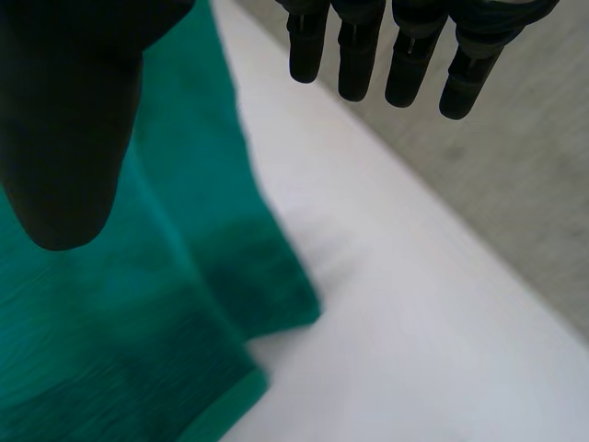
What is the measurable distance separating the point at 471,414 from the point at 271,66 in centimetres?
54.9

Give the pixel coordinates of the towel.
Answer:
(110,322)

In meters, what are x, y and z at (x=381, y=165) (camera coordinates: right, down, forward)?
(0.143, -0.084, 0.577)

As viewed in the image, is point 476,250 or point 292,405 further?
point 476,250

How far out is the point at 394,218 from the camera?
0.47 meters

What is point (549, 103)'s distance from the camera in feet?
1.60

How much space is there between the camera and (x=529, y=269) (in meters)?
0.56

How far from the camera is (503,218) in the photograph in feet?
1.84

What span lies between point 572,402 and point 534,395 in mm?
76

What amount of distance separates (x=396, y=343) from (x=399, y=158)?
0.39 m

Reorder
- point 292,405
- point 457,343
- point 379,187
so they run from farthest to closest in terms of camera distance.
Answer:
1. point 379,187
2. point 457,343
3. point 292,405

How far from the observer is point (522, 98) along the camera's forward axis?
0.51 metres

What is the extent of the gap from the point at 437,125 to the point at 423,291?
1.016ft

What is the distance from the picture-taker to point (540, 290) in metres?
0.56

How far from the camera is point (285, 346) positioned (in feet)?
0.84

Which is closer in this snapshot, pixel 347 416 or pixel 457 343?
pixel 347 416

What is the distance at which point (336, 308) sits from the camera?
308 millimetres

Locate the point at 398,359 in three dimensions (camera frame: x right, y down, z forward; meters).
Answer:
(0.091, 0.120, 0.305)
